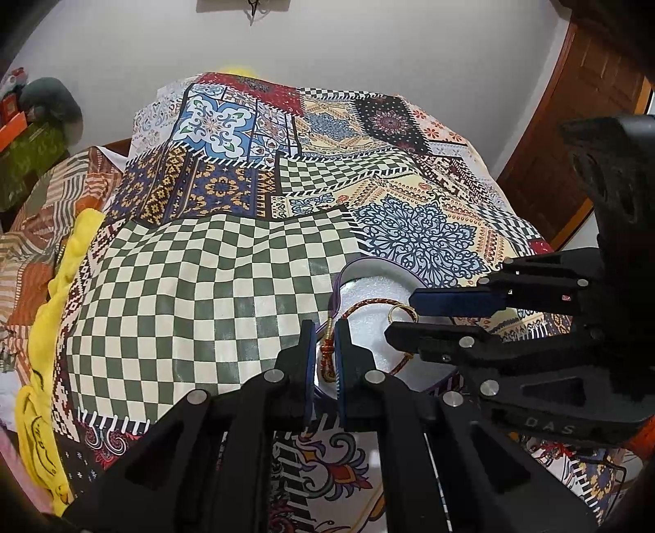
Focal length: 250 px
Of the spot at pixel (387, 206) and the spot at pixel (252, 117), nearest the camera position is the spot at pixel (387, 206).
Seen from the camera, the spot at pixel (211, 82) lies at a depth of 34.7 cm.
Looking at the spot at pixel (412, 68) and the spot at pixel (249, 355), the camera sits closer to the spot at pixel (249, 355).
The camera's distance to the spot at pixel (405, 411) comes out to 6.2 cm.
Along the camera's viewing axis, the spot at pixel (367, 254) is 20.8 cm out.
